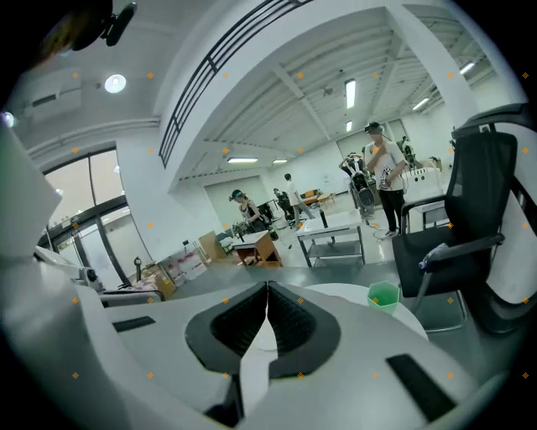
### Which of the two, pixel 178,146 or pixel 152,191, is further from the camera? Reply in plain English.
That would be pixel 152,191.

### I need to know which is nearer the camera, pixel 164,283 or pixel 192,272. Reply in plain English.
Pixel 164,283.

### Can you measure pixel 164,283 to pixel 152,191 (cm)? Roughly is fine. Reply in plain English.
243 centimeters or so.

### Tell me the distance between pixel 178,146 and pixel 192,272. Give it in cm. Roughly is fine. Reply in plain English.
Best guess: 279 centimeters.

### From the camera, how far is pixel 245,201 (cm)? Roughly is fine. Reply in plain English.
It's 226 centimeters away.

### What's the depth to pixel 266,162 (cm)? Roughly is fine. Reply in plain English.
516 centimeters from the camera.

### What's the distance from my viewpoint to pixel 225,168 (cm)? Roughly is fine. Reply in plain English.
Its depth is about 435 centimeters.

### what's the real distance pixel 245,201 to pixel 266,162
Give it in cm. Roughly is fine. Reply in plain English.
362 centimeters

